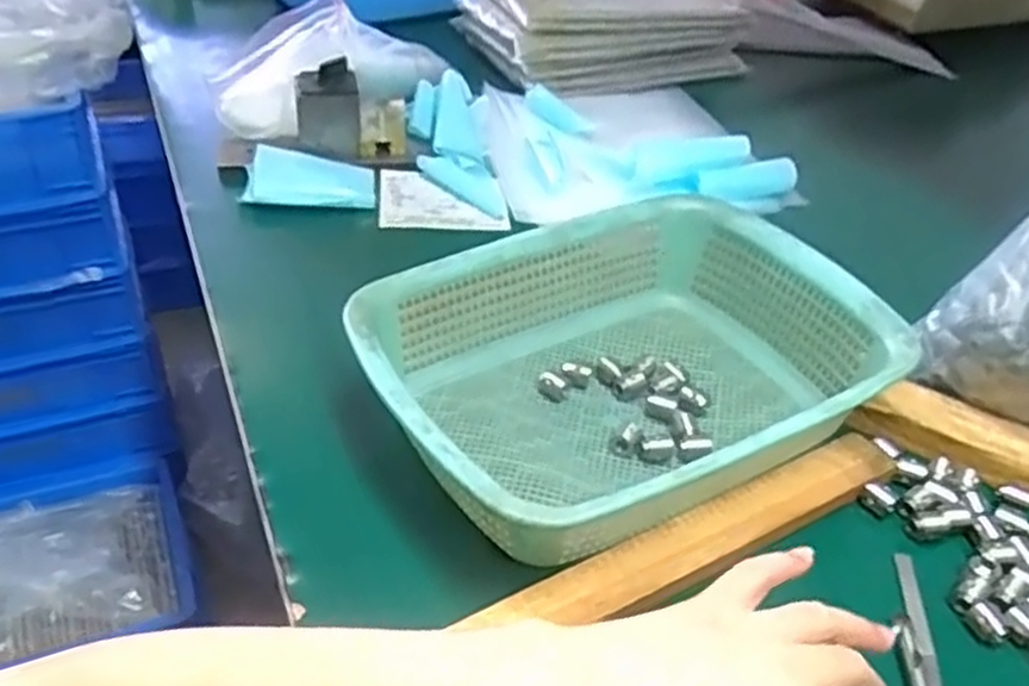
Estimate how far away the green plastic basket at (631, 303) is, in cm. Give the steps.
Edges: (415, 453), (832, 259)
Actual size ~ 28.0 cm
Apparent size = sqrt((832 - 415)**2 + (453 - 259)**2) = 460 px
Focal length ~ 860 px
Depth = focal length * actual size / apparent size = 860 * 28.0 / 460 = 52.3 cm
